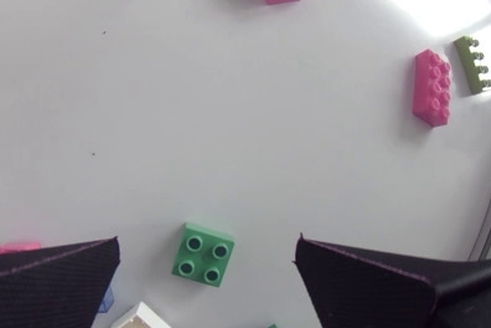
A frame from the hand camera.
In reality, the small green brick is 30 millimeters wide.
